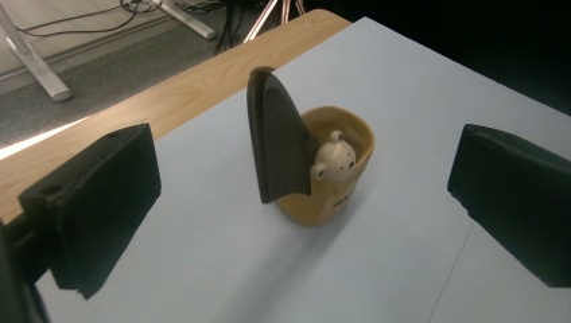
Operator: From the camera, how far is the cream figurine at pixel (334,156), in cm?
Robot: 19.4 centimetres
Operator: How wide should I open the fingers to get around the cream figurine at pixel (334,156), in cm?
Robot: 2.5 centimetres
